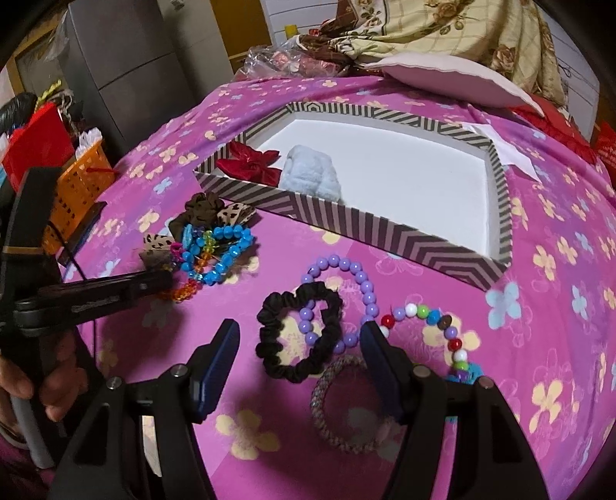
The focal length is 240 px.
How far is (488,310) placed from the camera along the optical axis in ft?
0.45

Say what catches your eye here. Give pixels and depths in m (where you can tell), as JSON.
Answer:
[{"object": "pink flowered cloth", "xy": [539, 239]}, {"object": "striped box", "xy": [385, 231], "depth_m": 0.163}, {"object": "black scrunchie", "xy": [297, 335], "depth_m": 0.160}, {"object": "red bow", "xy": [250, 164], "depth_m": 0.252}]

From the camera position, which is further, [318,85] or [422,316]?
[318,85]

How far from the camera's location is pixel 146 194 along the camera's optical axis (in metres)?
0.33

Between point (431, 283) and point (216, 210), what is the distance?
0.709ft

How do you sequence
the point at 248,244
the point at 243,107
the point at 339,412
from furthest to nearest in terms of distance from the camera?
the point at 243,107, the point at 248,244, the point at 339,412

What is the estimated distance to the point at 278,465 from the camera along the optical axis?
108 mm

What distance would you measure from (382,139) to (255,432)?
0.36m

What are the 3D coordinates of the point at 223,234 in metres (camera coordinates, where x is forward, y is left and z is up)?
(0.201, 0.065, 0.025)

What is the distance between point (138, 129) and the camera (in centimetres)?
92.0

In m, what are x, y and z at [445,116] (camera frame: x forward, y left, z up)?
(0.328, -0.291, 0.288)

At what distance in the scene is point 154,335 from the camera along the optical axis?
0.18m

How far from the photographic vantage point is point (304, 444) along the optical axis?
0.12 meters

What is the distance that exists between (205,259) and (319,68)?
0.87m

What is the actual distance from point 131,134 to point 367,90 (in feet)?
3.91

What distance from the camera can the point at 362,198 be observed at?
0.729 feet

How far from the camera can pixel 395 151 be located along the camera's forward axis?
26.3 cm

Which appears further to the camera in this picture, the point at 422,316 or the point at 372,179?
the point at 372,179
